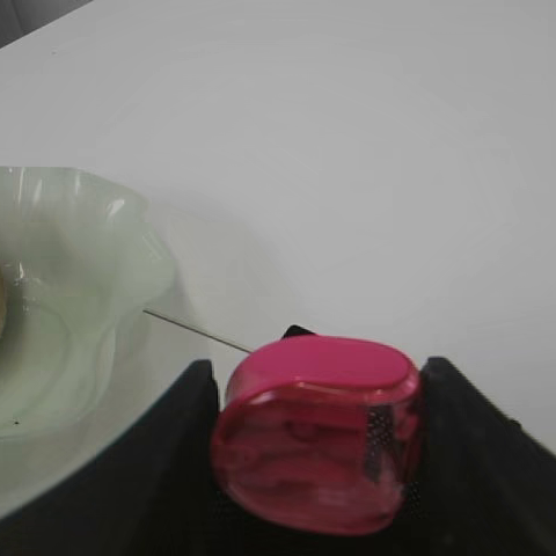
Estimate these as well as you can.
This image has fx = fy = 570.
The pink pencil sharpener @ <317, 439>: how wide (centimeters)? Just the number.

3.7

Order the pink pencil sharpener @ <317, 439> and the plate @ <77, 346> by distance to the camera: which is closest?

pink pencil sharpener

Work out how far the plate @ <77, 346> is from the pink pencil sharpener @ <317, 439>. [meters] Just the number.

0.254

